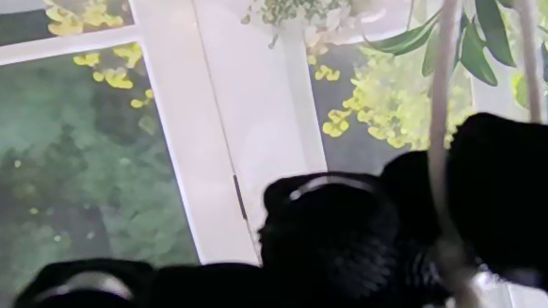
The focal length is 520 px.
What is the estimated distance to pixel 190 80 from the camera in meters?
0.411

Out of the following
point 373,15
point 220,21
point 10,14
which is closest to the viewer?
point 10,14

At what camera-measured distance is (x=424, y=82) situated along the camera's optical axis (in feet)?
1.609

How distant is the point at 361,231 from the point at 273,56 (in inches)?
14.52

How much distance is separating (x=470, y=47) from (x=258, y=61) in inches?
8.71

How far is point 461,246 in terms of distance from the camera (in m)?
0.083

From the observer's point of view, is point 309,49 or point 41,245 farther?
point 309,49

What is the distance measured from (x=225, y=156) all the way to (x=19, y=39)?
0.559 feet

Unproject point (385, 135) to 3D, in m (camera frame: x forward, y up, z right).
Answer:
(0.481, 0.017, 0.105)

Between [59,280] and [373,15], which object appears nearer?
[59,280]

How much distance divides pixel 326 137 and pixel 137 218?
17.5 centimetres

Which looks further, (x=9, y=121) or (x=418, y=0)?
(x=418, y=0)

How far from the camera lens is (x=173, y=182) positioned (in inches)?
16.13

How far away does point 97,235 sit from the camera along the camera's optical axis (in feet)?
1.279

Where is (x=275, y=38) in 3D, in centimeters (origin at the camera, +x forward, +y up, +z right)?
(43.4, 9.6, 0.2)

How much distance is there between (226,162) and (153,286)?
1.154ft

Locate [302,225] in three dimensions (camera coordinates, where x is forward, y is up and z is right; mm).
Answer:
(82, -12, 5)

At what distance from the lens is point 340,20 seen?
1.486 feet

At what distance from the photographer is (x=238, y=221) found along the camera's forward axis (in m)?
0.432

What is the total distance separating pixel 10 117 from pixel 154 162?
0.341ft

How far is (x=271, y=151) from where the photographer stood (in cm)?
44.0

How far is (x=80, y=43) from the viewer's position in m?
0.382

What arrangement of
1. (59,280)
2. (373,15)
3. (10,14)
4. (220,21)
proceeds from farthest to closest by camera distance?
(373,15) > (220,21) > (10,14) > (59,280)
